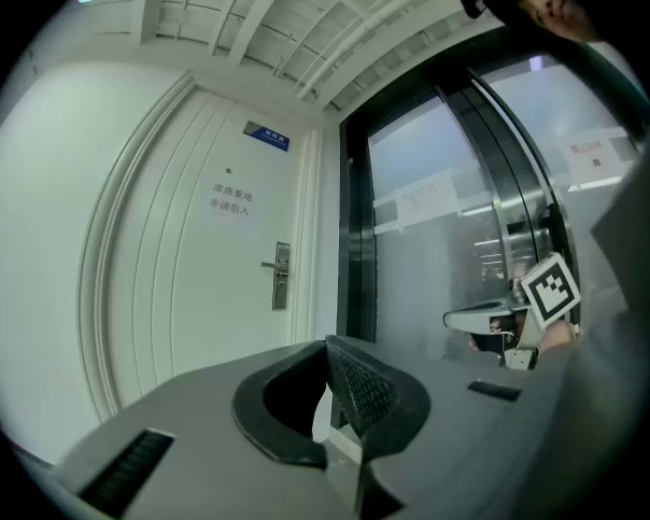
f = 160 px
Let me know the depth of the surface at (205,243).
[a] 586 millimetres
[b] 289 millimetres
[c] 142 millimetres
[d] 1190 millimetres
[a] 586 millimetres
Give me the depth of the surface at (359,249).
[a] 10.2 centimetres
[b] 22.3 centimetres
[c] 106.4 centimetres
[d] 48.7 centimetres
[c] 106.4 centimetres
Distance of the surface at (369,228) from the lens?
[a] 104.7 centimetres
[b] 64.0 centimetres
[a] 104.7 centimetres
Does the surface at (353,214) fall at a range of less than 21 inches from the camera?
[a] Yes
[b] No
[b] No
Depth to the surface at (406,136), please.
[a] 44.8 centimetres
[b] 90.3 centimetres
[b] 90.3 centimetres
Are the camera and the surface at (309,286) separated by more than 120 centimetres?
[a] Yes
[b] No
[b] No
